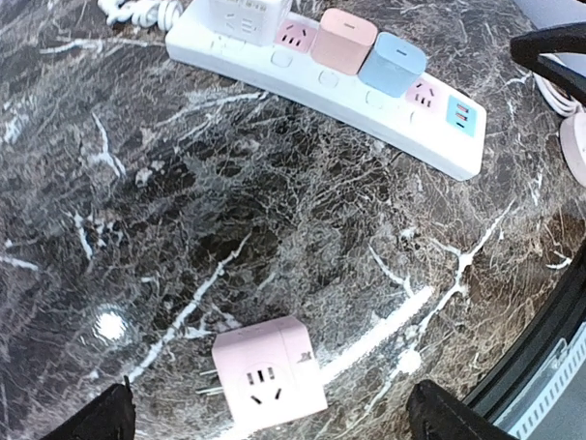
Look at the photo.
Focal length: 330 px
<question>In a list sorted by decreasing x-coordinate, would an object exactly at the image centre come before or after the white power strip? Return JSON.</question>
<answer>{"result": "after"}</answer>
<question>A person stands across from the camera looking straight at it. To that person, is the pink plug @ (267, 365) on the left or right side of the white power strip? Return JSON.</question>
<answer>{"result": "right"}</answer>
<question>If the camera pans steadily, which direction, right or left, makes the pale blue plug @ (395, 62) drop out of view soonest? Return JSON.</question>
<answer>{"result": "left"}</answer>
<question>Discarding the one that sits higher in the picture, which of the pink plug @ (267, 365) or the pink charger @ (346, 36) is kept? Return JSON.</question>
<answer>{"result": "the pink plug"}</answer>
<question>In the camera's view, would moving the gripper a little to the right bring it sideways nearer to the pale blue plug @ (395, 62)? Return JSON.</question>
<answer>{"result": "yes"}</answer>
